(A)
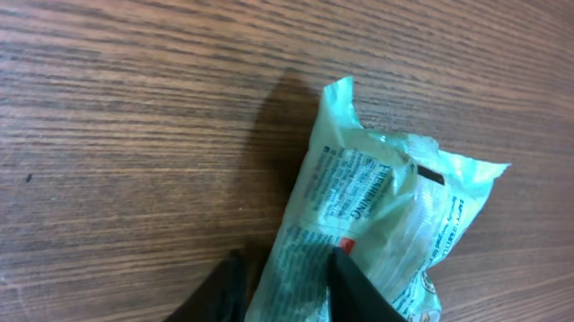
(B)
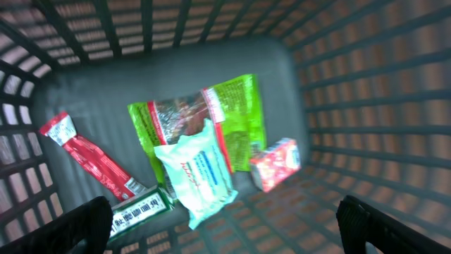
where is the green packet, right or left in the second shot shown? Left.
